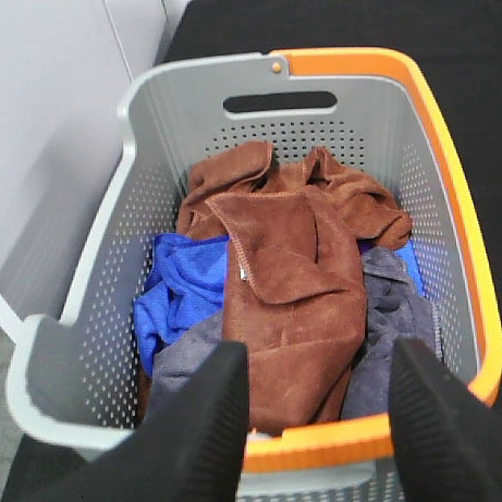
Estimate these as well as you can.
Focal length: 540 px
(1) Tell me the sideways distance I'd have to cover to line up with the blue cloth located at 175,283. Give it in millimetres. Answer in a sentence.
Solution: Measured sideways from the fingers, the position of the blue cloth located at 175,283 is 116 mm to the left.
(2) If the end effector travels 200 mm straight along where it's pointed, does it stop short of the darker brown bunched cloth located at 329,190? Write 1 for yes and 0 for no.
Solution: 1
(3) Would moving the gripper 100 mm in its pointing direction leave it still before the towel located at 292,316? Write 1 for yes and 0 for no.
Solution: 1
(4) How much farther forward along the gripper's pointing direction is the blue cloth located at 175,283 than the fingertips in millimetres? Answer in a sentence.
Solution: The approach depth from the fingertips to the blue cloth located at 175,283 is about 320 mm.
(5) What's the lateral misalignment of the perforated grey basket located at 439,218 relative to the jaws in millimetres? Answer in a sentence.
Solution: The lateral shift required before the jaws line up with the perforated grey basket located at 439,218 is 99 mm to the right.
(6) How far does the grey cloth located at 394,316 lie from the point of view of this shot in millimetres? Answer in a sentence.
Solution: The camera is separated from the grey cloth located at 394,316 by 440 mm.
